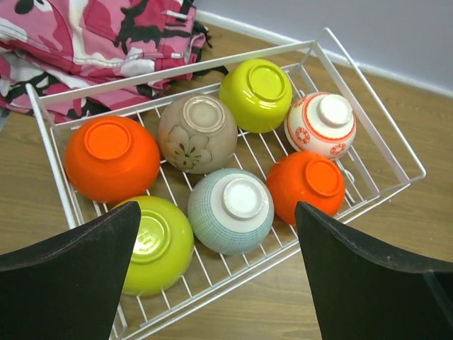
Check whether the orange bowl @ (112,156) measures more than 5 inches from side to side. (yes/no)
no
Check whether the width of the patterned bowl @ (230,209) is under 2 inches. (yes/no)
no
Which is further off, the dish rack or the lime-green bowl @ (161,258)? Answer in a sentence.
Out of the dish rack and the lime-green bowl @ (161,258), the one further from the camera is the dish rack.
